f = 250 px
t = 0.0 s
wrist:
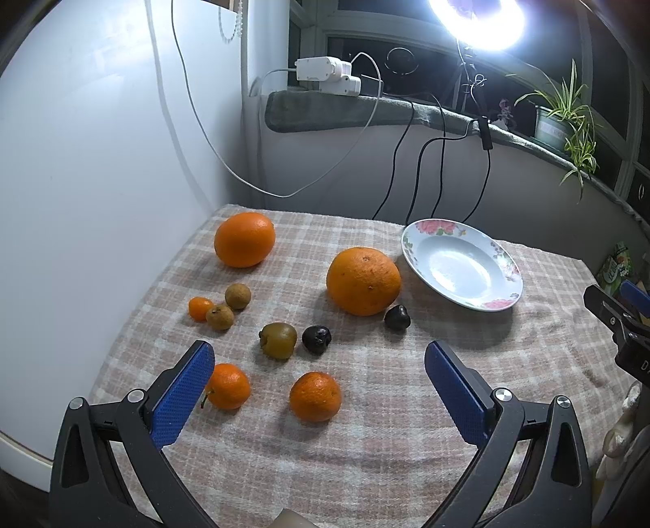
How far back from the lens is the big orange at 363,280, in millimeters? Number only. 226
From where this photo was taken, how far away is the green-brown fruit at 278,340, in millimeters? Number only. 200
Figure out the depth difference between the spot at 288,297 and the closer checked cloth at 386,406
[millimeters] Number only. 90
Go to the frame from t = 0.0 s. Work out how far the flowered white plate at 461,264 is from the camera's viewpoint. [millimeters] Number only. 308
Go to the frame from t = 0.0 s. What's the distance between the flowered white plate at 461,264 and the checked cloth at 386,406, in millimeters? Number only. 227
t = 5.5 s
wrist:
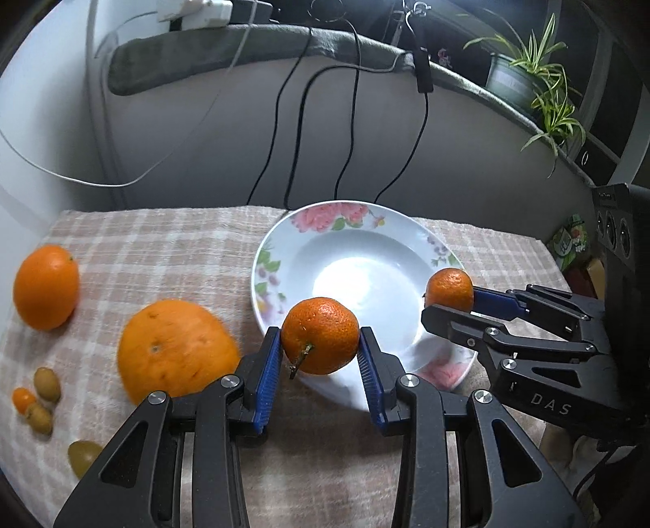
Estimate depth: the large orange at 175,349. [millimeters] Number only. 98
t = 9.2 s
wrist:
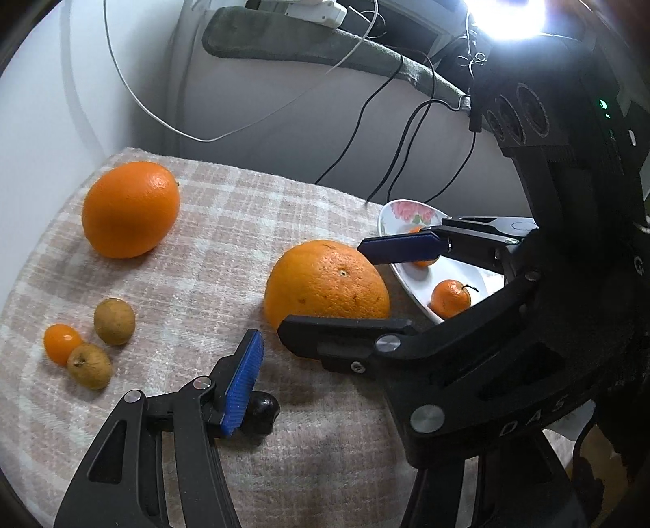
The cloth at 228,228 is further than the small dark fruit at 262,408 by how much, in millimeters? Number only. 86
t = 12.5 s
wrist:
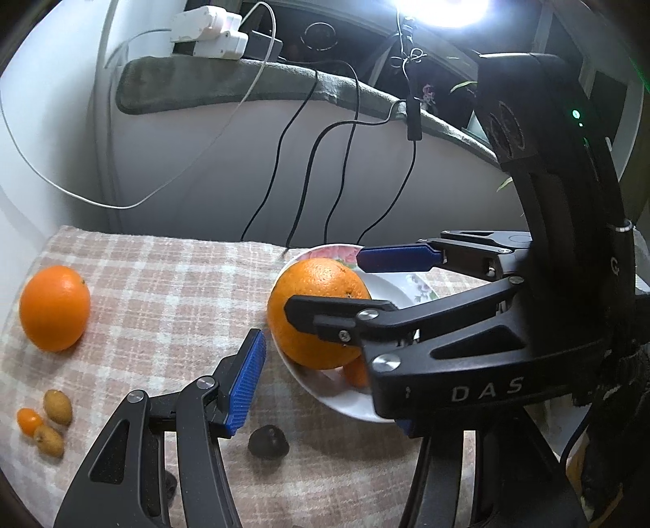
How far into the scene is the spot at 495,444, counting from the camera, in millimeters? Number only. 43
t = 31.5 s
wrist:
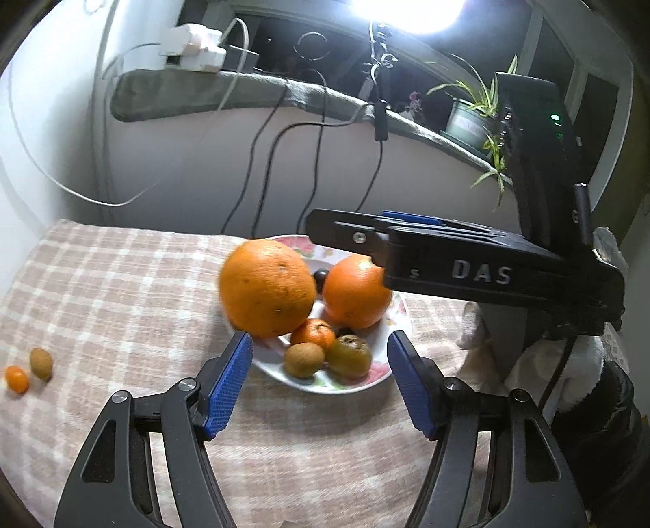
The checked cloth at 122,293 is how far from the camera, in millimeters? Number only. 187
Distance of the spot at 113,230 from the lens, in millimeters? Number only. 234
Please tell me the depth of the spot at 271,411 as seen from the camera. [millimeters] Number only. 165
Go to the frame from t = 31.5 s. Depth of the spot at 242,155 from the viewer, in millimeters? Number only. 355
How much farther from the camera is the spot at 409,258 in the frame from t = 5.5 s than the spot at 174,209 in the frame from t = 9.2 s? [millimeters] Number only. 71
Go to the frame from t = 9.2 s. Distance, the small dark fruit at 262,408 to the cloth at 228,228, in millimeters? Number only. 141
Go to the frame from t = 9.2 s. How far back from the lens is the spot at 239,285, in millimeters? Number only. 165
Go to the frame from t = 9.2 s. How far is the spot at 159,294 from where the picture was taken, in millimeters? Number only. 137
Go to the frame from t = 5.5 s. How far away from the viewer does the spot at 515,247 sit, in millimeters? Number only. 314
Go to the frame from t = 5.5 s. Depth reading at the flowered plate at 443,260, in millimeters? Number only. 208
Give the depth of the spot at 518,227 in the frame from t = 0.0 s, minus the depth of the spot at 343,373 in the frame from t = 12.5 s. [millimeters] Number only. 295
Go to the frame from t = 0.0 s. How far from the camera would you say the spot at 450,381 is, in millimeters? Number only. 79
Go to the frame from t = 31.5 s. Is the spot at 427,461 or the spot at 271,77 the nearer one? spot at 427,461
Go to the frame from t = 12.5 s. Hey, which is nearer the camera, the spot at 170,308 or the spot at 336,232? spot at 170,308
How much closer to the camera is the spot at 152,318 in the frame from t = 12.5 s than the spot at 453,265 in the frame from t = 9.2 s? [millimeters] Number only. 89
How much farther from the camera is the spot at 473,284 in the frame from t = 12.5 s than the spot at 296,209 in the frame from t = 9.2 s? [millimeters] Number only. 117
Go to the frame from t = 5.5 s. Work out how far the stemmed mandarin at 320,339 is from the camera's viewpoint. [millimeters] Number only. 101
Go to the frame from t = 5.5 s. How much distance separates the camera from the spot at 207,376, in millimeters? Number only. 101
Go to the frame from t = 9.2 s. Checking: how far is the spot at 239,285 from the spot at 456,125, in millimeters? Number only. 424
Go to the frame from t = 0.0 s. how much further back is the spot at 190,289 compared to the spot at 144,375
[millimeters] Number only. 92
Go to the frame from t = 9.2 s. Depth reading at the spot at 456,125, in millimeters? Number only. 333
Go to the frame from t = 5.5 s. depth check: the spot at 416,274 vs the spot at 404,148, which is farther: spot at 404,148
